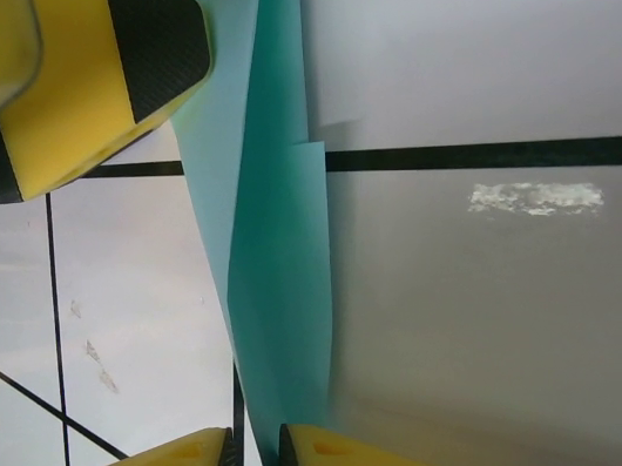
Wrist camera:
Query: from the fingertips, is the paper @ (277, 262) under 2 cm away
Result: No.
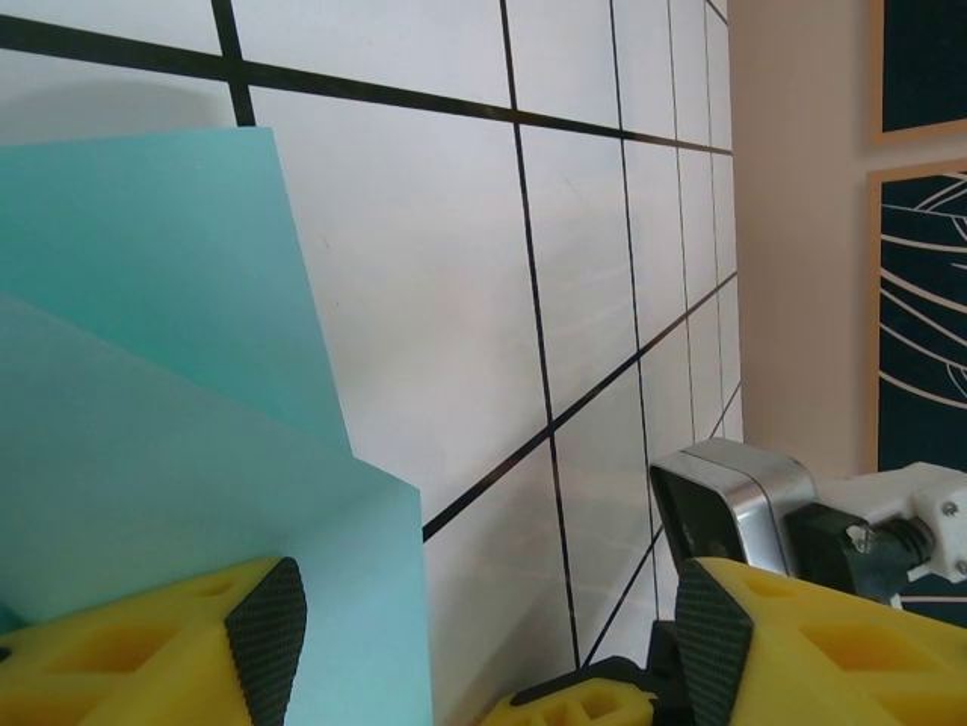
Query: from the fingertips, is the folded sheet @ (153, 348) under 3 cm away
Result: No.
